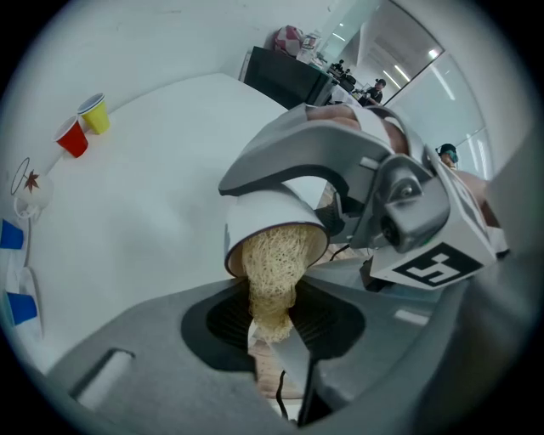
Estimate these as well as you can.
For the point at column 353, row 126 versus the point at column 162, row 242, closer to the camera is the point at column 353, row 126.
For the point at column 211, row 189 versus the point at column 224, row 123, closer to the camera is the point at column 211, row 189.
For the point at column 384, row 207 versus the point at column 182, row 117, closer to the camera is the point at column 384, row 207.
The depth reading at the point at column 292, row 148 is 7.4 cm.
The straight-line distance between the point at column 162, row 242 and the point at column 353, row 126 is 25.5 cm.
